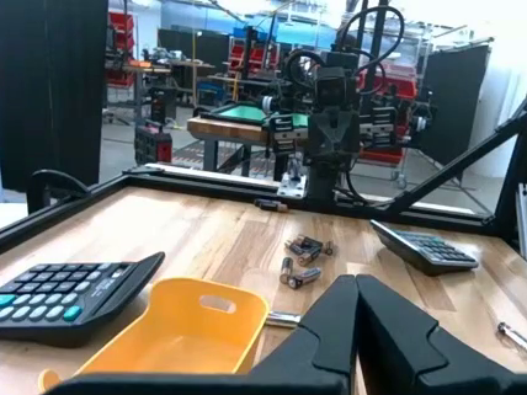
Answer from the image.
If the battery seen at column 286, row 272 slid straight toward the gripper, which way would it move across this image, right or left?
right
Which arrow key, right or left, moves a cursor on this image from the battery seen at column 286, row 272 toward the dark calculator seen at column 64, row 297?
left
